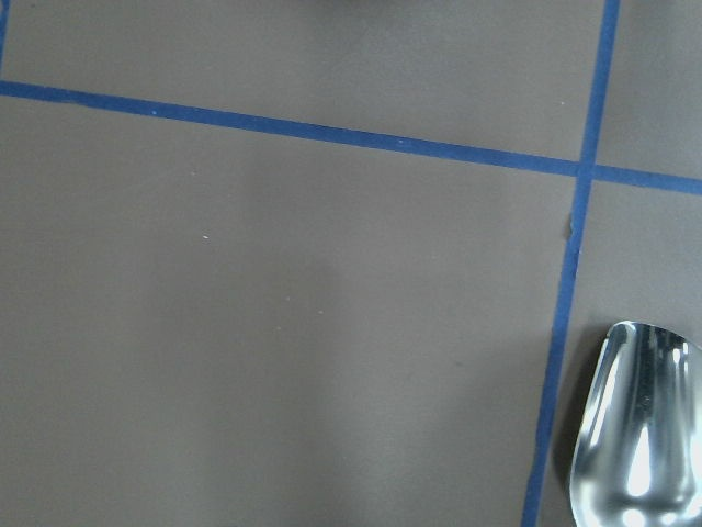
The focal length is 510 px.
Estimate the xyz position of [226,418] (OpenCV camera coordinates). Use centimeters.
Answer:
(-8.3, 10.4, 33.6)

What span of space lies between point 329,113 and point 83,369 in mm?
235

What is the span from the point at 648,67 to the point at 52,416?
0.455 metres

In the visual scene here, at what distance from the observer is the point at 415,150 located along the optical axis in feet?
1.087

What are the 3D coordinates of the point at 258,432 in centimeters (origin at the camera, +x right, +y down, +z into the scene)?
(-6.2, 11.3, 33.6)

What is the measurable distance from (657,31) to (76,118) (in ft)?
1.264

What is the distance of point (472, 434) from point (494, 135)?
19.6 cm

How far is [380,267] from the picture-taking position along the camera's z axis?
0.333 meters

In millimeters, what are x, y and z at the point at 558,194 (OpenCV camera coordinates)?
(134, -44, 330)

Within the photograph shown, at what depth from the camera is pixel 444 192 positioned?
1.087ft

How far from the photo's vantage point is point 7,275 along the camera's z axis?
1.107 feet

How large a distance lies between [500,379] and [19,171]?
1.138 feet

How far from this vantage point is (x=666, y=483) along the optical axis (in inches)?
12.19

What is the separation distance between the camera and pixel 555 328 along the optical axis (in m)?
0.331

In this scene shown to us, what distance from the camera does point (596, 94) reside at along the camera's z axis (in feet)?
1.079

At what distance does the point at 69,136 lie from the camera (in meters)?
0.336

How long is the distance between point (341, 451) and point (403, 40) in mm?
273

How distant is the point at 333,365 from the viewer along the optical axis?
13.16 inches
